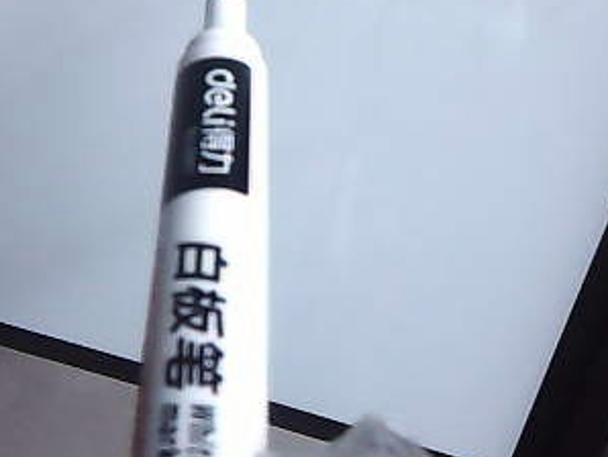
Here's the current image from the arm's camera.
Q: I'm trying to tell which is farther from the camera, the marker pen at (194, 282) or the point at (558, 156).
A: The point at (558, 156), it's more distant.
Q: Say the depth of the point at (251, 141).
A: It's roughly 12.5 centimeters from the lens.
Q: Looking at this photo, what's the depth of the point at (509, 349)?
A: 48.6 centimeters, roughly.
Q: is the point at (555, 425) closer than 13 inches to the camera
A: No.
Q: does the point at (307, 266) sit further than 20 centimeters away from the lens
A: Yes.
